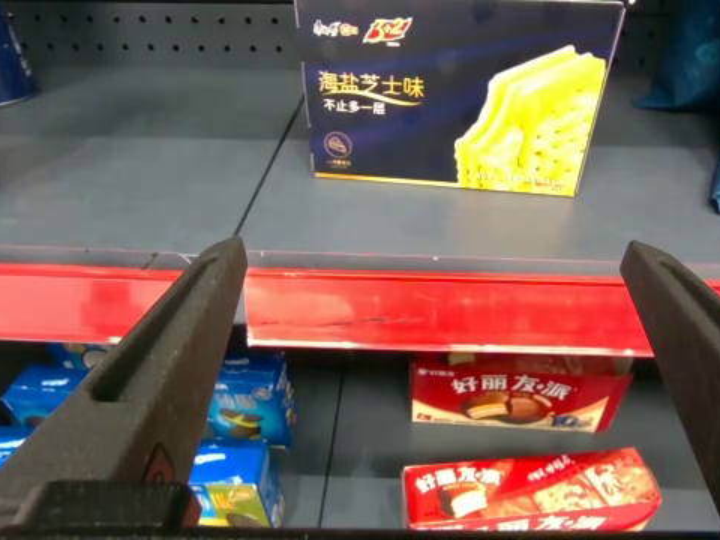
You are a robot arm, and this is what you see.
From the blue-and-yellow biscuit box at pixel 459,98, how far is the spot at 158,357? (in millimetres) 262 millimetres
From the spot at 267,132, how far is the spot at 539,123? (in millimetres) 201 millimetres
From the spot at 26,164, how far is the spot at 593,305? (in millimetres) 374 millimetres
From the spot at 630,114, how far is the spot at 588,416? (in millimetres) 381 millimetres
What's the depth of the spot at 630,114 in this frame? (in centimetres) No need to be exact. 42 centimetres
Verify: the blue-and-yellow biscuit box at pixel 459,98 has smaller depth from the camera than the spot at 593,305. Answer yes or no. No
